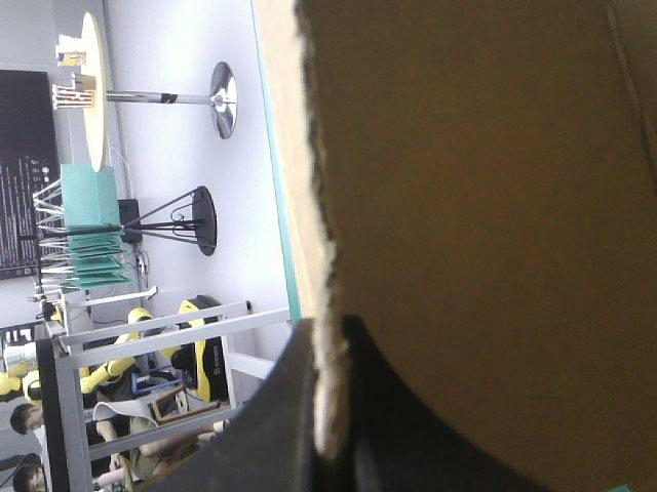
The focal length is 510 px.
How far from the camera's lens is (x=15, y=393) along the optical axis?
3247mm

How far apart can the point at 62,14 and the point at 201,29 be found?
2300 mm

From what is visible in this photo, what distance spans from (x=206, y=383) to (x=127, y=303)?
153.9 cm

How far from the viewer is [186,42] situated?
3627 mm

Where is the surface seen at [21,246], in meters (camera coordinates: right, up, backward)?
(-2.556, -0.217, -4.326)

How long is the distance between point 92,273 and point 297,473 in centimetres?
406.3

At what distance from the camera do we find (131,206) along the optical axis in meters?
4.822

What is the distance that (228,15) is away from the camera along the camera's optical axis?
3.069 meters

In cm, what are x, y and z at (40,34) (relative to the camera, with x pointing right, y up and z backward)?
(-264.2, 174.4, -477.9)

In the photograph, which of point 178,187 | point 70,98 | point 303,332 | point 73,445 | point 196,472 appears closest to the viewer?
point 196,472

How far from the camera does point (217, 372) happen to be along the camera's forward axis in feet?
12.318

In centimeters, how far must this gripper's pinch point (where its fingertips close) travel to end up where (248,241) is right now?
312.4

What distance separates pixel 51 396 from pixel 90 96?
174.2 centimetres

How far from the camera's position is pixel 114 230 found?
368.7cm

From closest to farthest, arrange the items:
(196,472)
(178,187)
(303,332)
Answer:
(196,472)
(303,332)
(178,187)

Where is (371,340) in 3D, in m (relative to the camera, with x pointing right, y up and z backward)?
(0.009, -0.024, -0.102)

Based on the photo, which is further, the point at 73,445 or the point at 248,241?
the point at 248,241

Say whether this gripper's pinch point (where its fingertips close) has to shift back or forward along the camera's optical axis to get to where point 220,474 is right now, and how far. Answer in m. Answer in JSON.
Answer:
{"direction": "back", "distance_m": 0.058}

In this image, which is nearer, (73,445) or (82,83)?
(73,445)

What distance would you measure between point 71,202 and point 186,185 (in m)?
0.813

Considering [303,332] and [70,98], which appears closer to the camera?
[303,332]

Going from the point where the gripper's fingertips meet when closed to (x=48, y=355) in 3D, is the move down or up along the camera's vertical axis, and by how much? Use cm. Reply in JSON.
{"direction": "down", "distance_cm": 43.2}

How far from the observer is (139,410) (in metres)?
3.637

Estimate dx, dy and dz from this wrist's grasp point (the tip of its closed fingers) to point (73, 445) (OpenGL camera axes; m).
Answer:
(-0.847, -0.727, -1.609)

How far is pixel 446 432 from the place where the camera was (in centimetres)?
7.1

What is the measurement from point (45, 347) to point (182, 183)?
238.4cm

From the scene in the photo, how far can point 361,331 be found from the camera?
0.351 ft
